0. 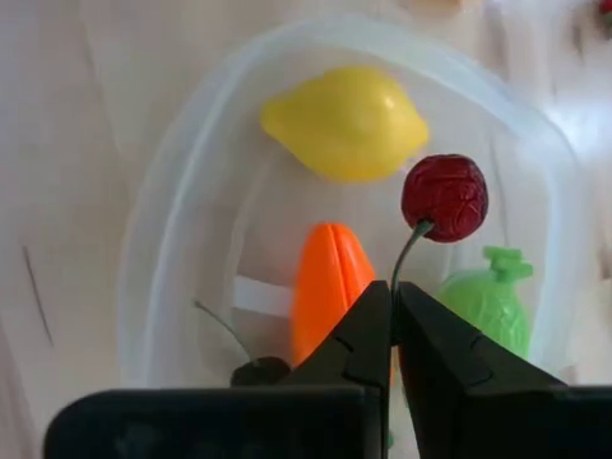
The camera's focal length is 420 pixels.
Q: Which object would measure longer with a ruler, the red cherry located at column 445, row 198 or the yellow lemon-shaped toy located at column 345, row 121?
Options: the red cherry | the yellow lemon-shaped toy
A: the yellow lemon-shaped toy
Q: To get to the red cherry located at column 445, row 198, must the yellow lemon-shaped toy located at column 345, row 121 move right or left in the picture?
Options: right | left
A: right
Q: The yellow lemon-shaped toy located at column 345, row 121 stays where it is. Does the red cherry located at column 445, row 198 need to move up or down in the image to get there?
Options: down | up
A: up
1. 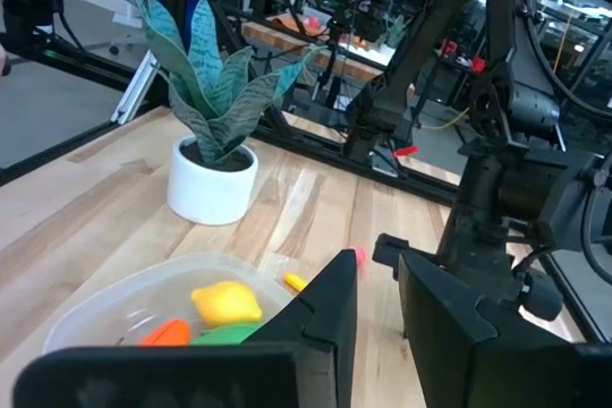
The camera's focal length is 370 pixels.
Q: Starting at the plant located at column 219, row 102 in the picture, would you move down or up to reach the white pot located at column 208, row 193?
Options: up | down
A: down
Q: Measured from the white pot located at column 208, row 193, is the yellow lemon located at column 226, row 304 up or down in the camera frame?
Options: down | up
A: down
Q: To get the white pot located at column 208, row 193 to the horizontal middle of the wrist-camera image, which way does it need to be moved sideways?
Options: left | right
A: right
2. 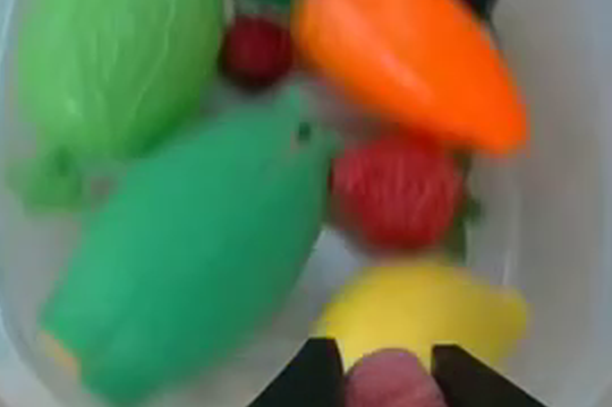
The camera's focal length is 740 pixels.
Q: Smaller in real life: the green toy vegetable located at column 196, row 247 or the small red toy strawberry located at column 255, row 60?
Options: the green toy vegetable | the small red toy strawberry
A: the small red toy strawberry
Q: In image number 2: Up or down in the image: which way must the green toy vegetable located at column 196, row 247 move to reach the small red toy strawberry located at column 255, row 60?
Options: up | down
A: up
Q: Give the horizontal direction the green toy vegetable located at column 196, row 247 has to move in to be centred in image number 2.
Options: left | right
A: right
